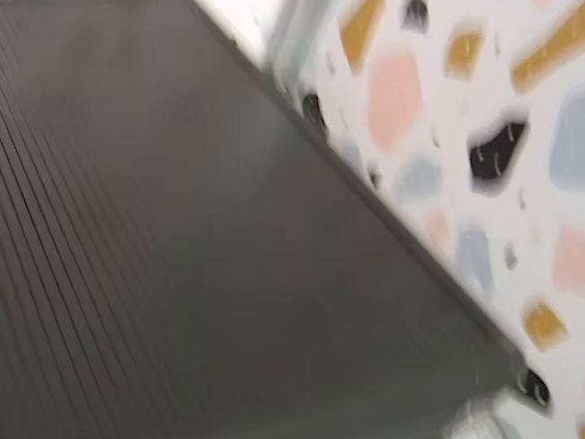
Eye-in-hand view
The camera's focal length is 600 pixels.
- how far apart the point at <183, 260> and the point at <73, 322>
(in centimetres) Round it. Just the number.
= 5
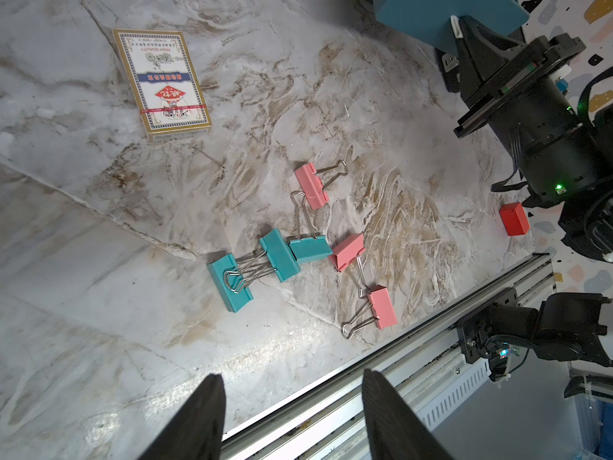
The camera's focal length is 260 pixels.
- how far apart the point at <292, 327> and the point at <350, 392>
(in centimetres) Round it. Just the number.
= 12
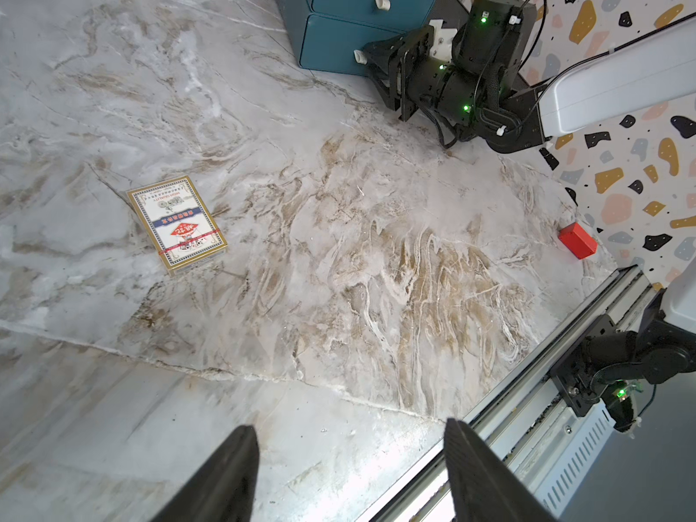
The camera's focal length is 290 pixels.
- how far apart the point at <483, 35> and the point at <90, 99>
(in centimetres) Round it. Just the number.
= 44
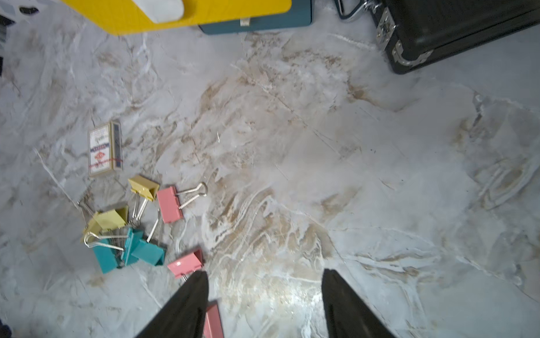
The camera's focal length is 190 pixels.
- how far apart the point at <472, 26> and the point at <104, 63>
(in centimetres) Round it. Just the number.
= 59
